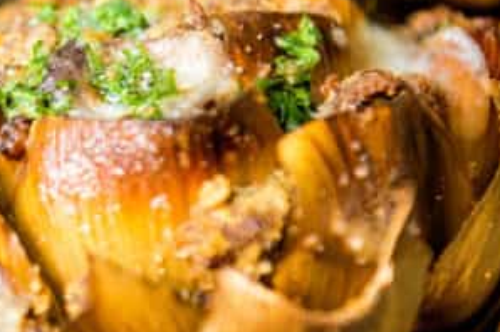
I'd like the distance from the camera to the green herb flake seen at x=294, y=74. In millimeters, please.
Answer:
321 millimeters
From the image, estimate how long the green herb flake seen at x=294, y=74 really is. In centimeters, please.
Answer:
1.3 centimeters
